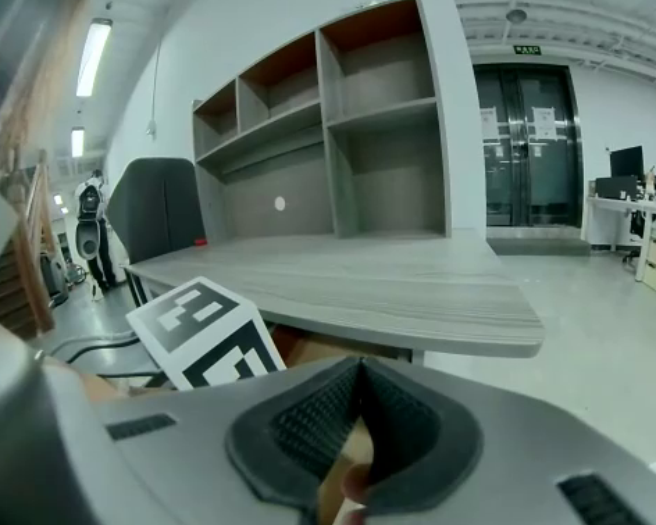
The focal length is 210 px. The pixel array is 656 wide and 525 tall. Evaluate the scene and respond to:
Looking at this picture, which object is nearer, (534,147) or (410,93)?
(410,93)

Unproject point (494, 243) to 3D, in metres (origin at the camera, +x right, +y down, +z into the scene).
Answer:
(2.270, -0.254, 2.317)

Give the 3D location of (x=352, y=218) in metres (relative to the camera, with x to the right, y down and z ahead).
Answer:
(0.063, -0.118, 0.550)

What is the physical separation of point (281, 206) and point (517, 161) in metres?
3.21

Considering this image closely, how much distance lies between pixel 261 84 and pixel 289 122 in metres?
0.26

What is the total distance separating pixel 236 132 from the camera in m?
0.75

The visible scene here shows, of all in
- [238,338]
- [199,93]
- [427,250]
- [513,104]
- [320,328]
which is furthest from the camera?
[513,104]

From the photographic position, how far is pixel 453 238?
0.36 m

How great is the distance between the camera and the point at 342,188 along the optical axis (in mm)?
506

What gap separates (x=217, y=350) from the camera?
107mm

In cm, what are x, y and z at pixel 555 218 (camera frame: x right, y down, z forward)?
(314.4, -61.4, 185.9)

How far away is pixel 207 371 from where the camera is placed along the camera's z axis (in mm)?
101

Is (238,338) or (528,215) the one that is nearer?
(238,338)

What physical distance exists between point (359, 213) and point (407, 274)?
390mm

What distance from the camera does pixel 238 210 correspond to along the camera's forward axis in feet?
2.83

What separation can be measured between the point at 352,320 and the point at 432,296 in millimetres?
73

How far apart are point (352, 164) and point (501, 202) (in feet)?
9.78

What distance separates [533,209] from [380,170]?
313.2cm

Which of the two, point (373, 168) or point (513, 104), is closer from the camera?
point (373, 168)

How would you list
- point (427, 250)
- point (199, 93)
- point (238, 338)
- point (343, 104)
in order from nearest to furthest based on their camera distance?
point (238, 338) → point (427, 250) → point (343, 104) → point (199, 93)

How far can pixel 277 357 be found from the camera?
0.14 metres

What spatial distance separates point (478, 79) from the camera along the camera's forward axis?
6.068 ft

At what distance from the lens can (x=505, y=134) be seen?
1934 mm
